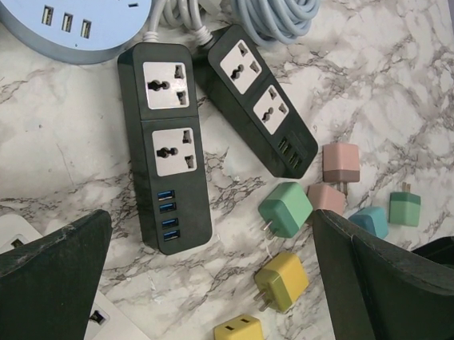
The black power strip @ <155, 64>: how wide?
0.054 meters

How wide is the green plug @ <284, 209> where the fingers would close on it?
0.054 meters

Quick question, how long is the black power strip @ <155, 64>?
0.157 meters

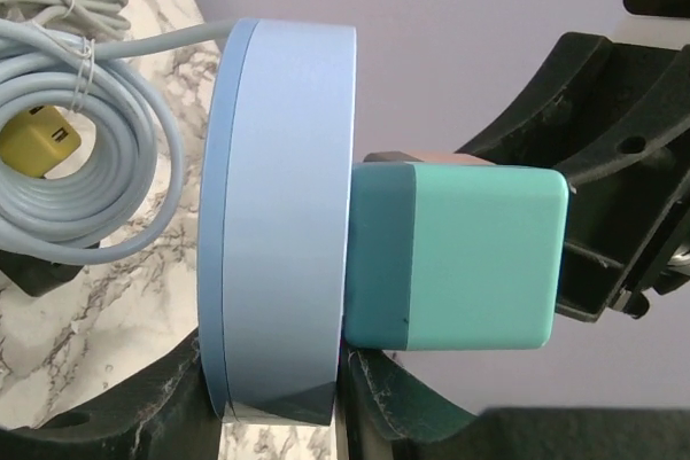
The round light-blue socket @ <281, 112>: how wide?
0.028 meters

Quick question, how long is the round light-blue socket @ <281, 112>?
0.092 meters

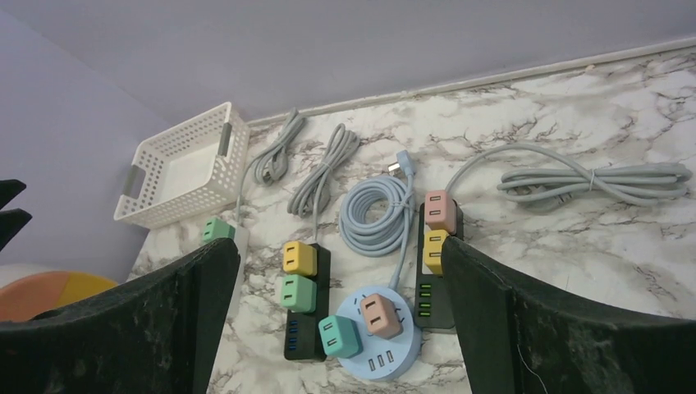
The yellow plug @ <298, 252>: how wide?
0.045 meters

